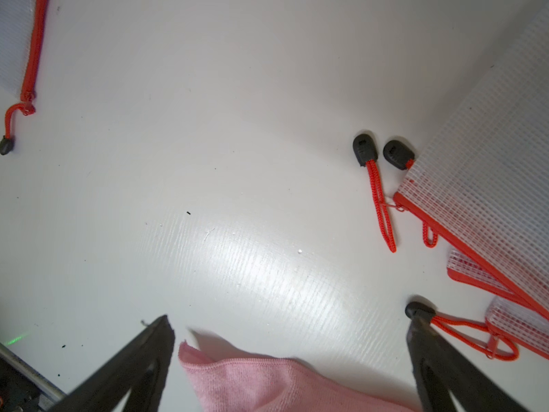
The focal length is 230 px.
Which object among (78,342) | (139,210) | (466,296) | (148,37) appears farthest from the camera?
(78,342)

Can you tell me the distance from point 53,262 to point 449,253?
1.299 ft

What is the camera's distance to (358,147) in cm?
16.4

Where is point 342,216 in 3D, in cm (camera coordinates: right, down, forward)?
(5.3, 0.7, 17.8)

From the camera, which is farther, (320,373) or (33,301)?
(33,301)

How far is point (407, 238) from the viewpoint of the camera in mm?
168

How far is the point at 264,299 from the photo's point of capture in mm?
208

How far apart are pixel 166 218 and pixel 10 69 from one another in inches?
8.50

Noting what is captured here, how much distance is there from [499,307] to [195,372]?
270 mm

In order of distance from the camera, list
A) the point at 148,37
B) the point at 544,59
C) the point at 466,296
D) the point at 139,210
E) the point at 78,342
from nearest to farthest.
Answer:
1. the point at 544,59
2. the point at 466,296
3. the point at 148,37
4. the point at 139,210
5. the point at 78,342

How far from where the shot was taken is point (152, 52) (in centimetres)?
19.8

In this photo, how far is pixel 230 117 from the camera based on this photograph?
7.45 inches

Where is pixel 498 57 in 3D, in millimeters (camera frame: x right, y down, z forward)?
(139, -86, 136)

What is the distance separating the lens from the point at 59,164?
24.7cm

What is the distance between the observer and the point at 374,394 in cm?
19.4

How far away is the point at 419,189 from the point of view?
0.503ft

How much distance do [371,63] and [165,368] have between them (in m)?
0.195

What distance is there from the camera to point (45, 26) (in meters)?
0.223

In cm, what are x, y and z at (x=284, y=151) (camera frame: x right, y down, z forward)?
(0.9, -4.0, 18.2)

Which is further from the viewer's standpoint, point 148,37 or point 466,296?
point 148,37

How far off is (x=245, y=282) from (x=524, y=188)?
214 mm

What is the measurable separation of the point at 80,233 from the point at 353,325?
289 millimetres

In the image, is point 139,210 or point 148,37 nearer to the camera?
point 148,37
